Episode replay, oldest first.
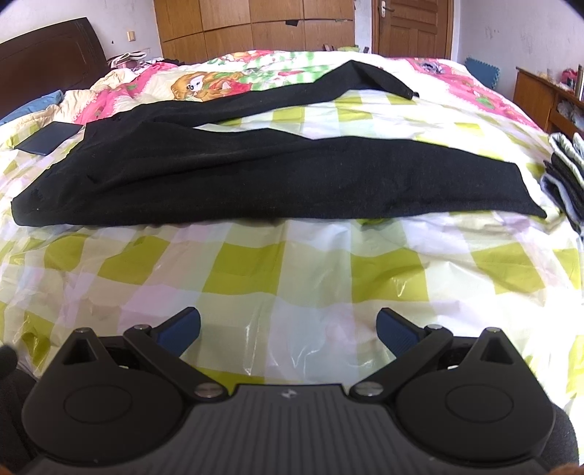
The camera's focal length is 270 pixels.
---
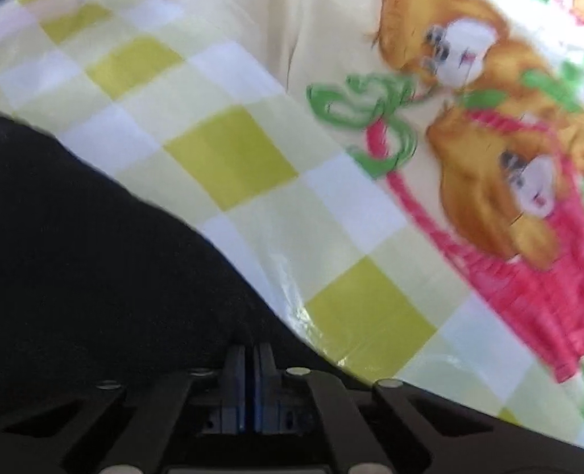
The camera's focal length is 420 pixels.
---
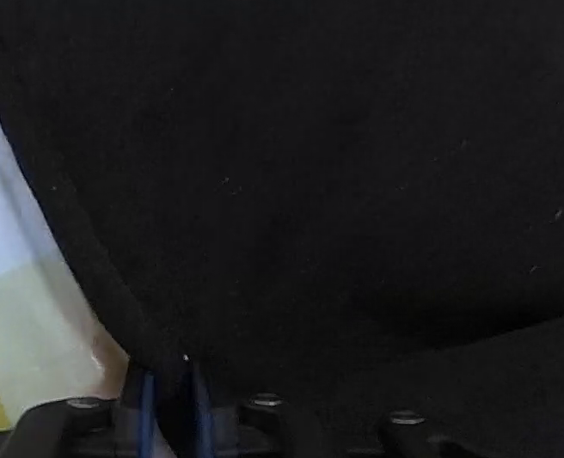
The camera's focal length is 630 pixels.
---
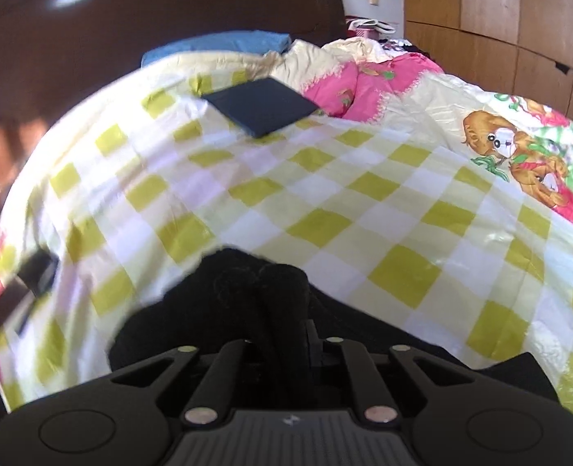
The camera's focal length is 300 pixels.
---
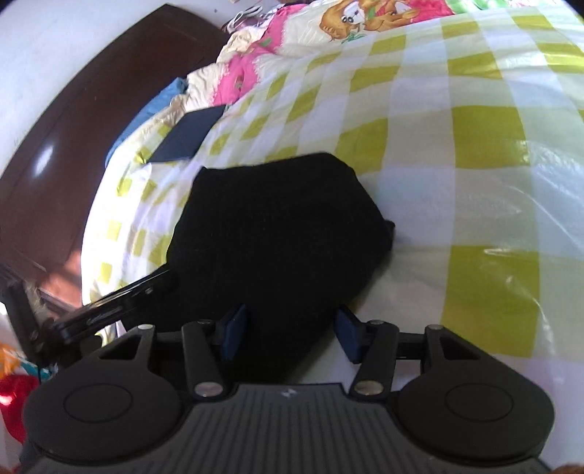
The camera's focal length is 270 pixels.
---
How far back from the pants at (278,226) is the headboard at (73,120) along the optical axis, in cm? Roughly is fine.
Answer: 50
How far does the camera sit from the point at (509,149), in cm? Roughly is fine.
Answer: 12
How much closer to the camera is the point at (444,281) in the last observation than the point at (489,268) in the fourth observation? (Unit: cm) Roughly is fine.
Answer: 13
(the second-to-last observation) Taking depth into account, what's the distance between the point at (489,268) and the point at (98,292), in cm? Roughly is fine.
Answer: 40
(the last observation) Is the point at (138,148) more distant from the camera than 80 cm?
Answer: nope
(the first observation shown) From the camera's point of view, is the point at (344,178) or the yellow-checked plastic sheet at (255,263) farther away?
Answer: point at (344,178)
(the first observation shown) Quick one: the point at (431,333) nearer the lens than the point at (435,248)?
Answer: yep
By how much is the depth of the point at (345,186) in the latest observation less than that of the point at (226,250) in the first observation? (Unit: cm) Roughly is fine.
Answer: 5
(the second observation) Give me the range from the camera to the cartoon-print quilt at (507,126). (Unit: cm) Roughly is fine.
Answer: 27
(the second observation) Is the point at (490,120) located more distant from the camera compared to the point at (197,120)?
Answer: yep
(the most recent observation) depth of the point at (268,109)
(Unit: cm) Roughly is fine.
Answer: 40
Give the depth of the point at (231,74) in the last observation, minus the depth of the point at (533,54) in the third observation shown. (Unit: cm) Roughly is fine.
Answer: 49
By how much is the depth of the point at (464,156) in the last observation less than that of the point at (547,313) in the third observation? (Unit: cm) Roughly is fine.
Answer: 3
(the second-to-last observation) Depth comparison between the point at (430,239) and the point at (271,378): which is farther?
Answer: point at (430,239)
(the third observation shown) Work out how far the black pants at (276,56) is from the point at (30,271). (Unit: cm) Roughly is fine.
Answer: 9
